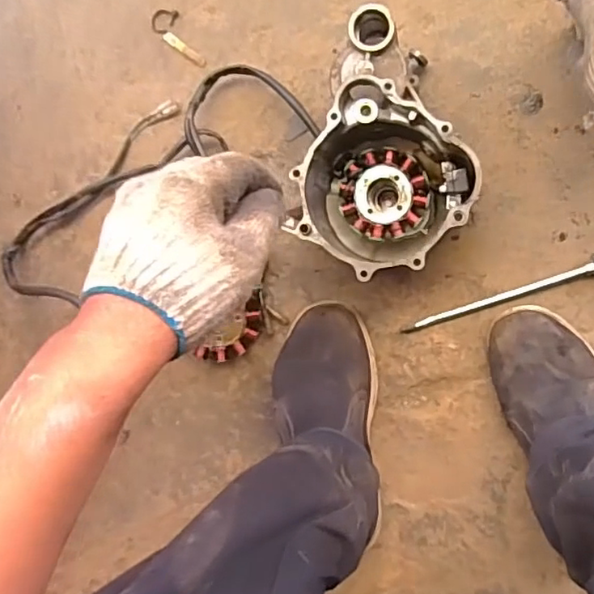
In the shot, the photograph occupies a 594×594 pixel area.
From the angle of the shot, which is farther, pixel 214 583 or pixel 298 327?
pixel 298 327

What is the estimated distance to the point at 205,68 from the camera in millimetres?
625

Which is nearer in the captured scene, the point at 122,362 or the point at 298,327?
the point at 122,362

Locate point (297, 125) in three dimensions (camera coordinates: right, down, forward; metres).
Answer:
(0.007, -0.180, 0.607)

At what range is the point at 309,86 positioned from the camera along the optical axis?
0.596 meters

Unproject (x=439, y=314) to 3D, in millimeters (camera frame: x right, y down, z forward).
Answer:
(150, 17, 575)

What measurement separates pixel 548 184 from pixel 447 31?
0.184 meters

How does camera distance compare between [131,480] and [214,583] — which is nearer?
[214,583]

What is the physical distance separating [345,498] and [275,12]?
479mm

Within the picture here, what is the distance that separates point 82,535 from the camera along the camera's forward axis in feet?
2.256

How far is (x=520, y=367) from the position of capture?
0.524 metres

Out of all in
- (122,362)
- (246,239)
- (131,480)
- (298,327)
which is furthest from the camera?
(131,480)

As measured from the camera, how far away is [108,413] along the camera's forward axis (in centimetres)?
29.3

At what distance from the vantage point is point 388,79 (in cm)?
48.7

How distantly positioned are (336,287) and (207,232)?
31.2cm

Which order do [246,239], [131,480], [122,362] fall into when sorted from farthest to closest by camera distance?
[131,480] → [246,239] → [122,362]

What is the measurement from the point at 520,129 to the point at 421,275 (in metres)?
0.178

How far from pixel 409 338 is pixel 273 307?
0.148 meters

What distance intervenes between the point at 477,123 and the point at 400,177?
0.107m

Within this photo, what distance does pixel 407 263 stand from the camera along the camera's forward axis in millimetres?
488

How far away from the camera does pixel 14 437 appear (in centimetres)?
28.0

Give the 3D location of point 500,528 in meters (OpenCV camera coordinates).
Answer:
(0.219, 0.244, 0.585)

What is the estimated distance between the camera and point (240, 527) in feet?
1.189
